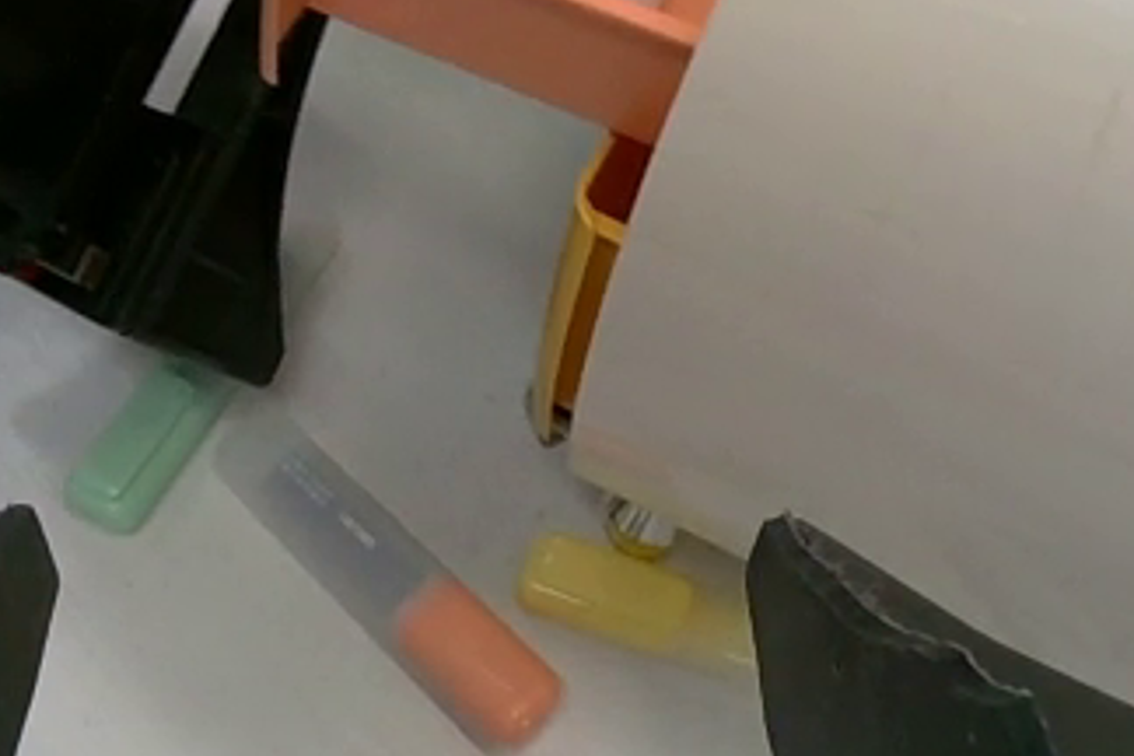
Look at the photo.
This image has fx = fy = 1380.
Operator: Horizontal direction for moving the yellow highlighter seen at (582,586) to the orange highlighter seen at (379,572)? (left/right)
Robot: left
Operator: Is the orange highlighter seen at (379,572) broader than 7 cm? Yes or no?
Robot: no
